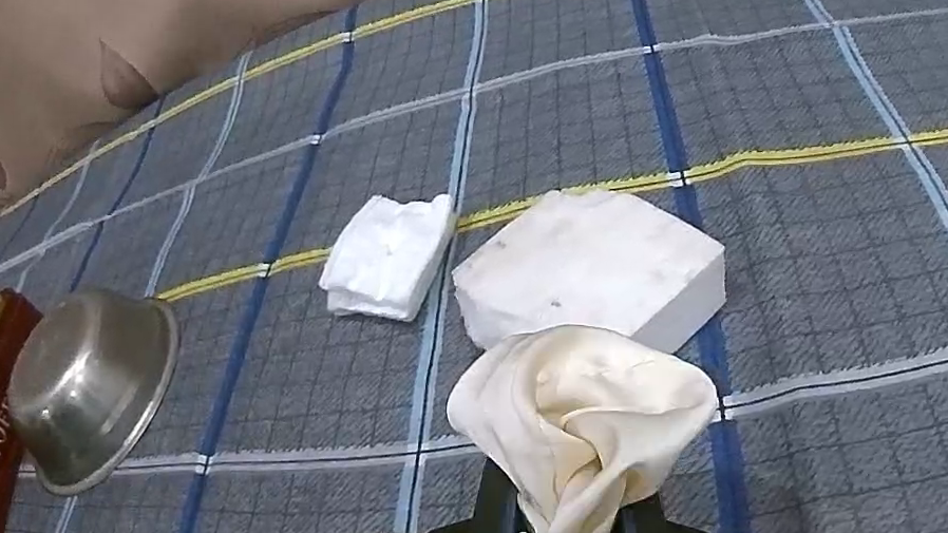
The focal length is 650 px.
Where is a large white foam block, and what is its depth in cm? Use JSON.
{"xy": [606, 261], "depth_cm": 20.6}
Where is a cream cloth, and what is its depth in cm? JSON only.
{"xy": [588, 418], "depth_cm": 11.1}
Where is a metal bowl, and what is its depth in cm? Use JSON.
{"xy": [90, 380], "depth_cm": 25.2}
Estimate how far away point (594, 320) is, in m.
0.194
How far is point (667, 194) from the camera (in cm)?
26.5
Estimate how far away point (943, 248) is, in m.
0.210
